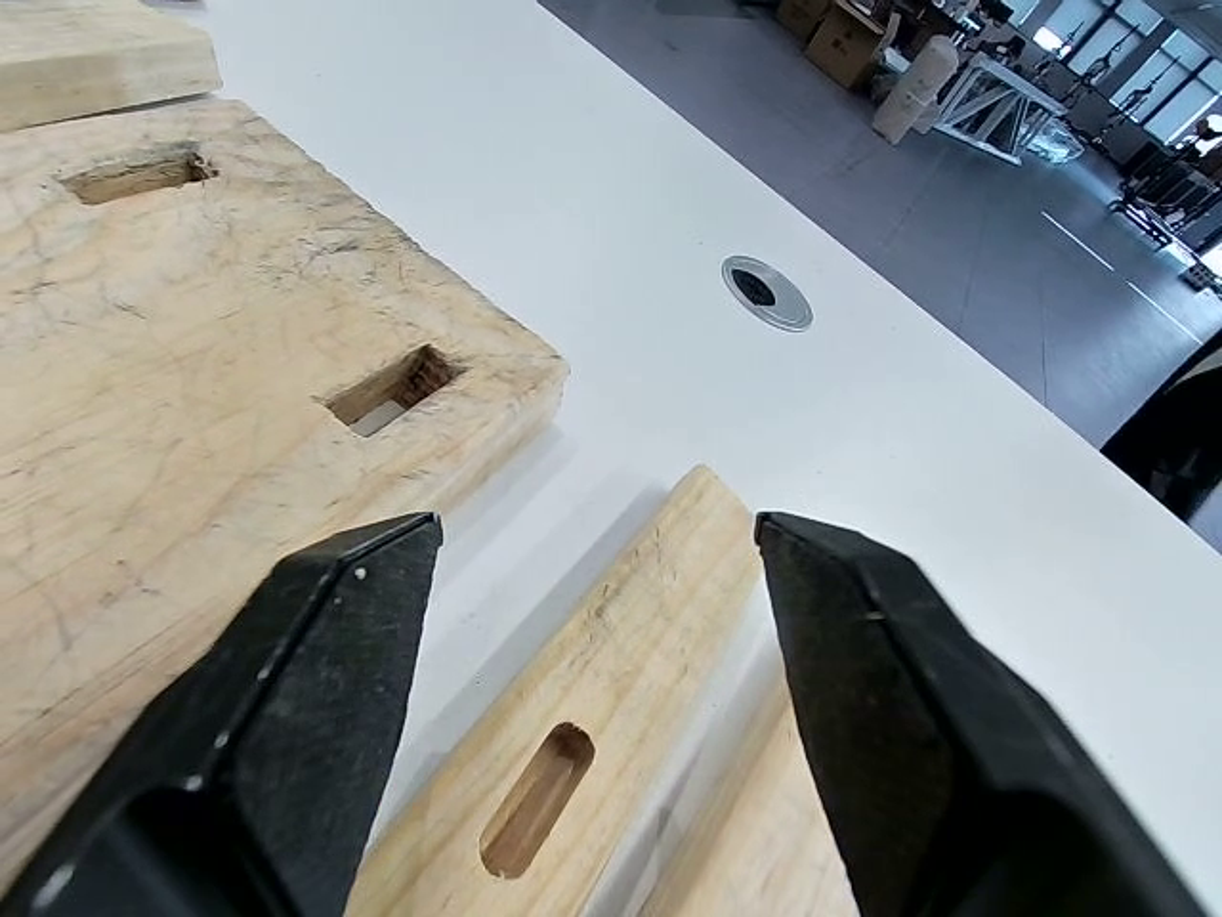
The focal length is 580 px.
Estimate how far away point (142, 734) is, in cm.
5.3
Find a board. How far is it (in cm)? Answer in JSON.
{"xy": [510, 831], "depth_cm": 11.0}
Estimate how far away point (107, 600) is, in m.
0.097
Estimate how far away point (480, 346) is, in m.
0.168
